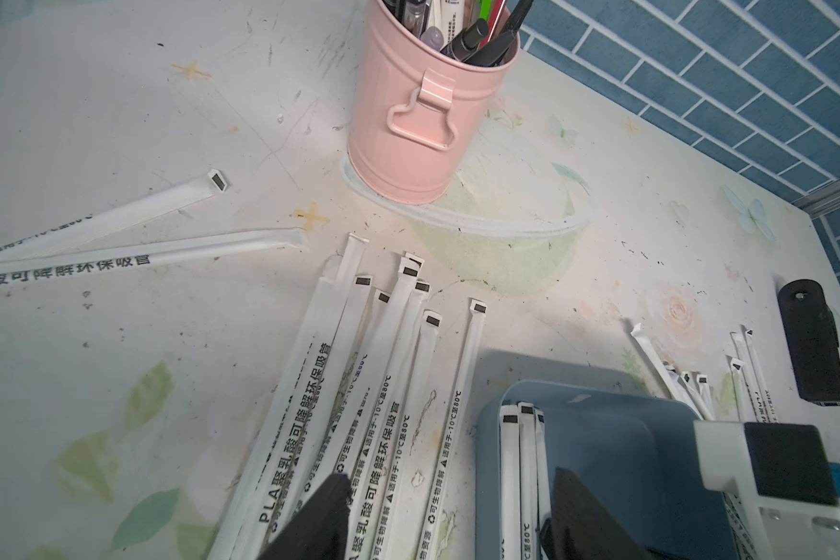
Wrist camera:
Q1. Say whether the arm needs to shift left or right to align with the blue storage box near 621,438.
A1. right

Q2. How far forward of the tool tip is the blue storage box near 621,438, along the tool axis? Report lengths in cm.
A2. ~12.4 centimeters

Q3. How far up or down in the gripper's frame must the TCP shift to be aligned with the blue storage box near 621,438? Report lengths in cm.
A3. down: 13.3 centimeters

